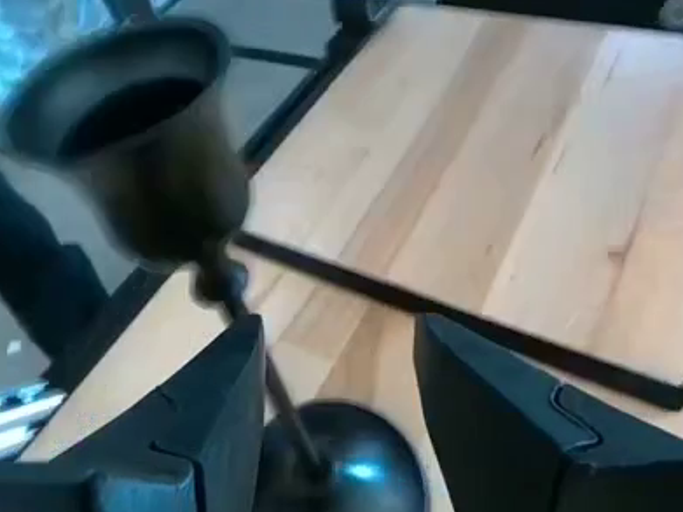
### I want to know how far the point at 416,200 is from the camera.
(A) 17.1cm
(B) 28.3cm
(B) 28.3cm

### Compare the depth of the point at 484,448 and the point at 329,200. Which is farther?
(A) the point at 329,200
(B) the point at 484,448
(A) the point at 329,200

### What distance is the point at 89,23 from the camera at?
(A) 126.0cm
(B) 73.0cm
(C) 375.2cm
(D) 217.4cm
(D) 217.4cm

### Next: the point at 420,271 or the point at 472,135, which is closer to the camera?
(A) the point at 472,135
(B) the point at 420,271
(B) the point at 420,271

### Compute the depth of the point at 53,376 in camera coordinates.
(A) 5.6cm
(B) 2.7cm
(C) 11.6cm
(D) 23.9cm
(D) 23.9cm

